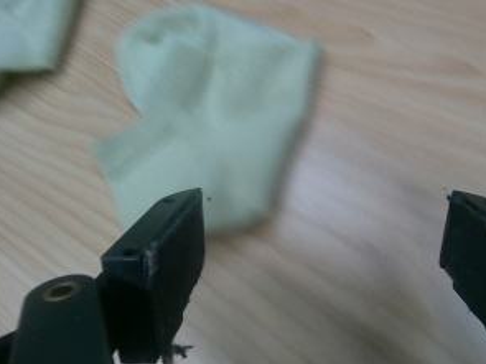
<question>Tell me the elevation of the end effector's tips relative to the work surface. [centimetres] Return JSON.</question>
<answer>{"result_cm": 2}</answer>
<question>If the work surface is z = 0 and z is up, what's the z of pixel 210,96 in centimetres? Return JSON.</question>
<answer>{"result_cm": 0}</answer>
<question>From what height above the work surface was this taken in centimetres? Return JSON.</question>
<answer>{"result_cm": 13}</answer>
